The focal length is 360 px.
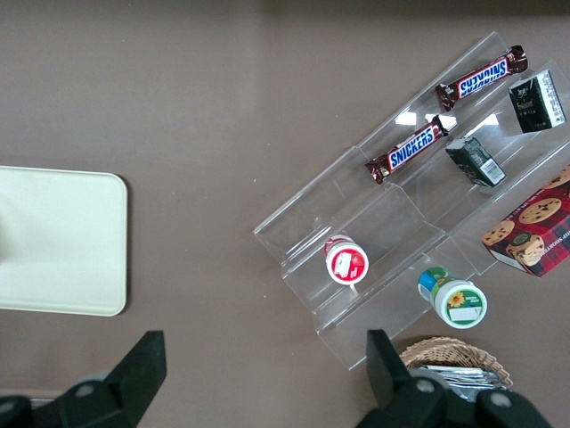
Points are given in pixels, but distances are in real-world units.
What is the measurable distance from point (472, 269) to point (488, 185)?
0.405 ft

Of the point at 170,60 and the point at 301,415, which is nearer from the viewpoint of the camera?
the point at 170,60

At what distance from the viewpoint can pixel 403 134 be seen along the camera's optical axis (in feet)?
1.904

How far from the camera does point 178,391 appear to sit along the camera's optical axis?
650 mm

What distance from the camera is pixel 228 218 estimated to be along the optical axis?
606 millimetres

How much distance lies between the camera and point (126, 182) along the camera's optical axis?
0.606 metres

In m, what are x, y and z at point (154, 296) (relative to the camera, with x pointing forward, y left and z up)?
(0.627, 0.241, -0.151)

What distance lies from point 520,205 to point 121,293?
659 mm

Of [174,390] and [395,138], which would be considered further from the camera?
[174,390]

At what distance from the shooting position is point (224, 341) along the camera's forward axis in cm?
63.3

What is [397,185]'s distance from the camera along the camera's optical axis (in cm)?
57.7

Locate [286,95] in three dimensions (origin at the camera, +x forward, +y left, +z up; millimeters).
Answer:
(580, 7, 190)

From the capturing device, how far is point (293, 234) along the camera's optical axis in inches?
23.83

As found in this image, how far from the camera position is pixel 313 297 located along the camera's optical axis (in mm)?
596

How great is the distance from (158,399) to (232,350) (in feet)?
0.634

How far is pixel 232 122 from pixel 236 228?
17.9cm

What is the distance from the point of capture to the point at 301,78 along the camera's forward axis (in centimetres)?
57.6

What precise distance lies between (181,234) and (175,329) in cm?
17.4

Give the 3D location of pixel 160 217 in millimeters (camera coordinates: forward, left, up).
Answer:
(610, 224, -10)

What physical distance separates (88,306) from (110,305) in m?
0.041
